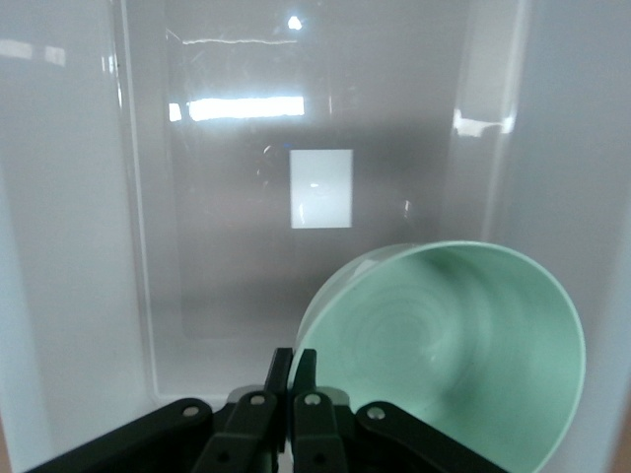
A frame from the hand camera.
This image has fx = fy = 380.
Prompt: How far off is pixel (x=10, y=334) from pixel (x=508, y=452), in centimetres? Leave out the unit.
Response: 20.5

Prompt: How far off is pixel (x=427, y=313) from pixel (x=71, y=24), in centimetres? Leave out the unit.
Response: 21.2

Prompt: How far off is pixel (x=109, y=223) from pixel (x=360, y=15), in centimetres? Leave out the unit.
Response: 17.4

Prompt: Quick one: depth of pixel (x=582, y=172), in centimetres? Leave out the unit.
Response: 17.5

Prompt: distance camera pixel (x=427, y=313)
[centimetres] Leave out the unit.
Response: 19.0

